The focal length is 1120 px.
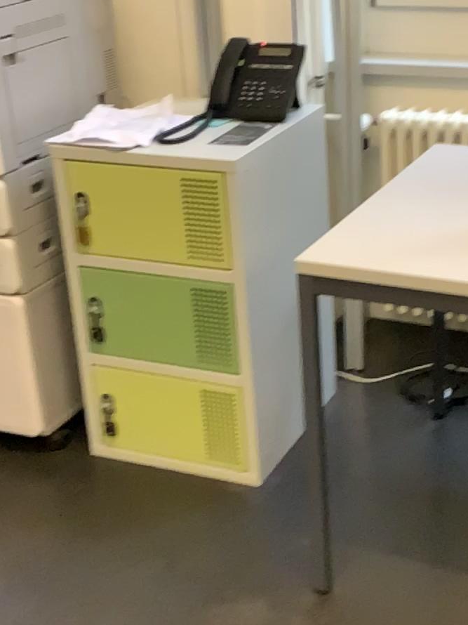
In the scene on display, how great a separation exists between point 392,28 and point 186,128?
35.1 inches

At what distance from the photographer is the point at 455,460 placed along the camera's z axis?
271 cm

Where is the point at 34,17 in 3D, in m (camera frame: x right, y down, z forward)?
(-0.46, -0.68, 2.60)

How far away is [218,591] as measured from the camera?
7.66 ft

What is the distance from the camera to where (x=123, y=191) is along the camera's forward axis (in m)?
2.53

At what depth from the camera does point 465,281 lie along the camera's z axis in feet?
6.11

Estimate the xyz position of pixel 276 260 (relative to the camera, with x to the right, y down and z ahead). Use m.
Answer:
(0.10, -0.12, 2.66)

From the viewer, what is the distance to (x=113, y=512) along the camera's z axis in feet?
8.62

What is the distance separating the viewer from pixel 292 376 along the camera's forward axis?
280 centimetres

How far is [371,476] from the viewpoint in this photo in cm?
268

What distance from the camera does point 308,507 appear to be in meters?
2.59

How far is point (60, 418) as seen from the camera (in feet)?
9.67

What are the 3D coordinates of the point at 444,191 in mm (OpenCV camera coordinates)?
(432, -247, 2269)
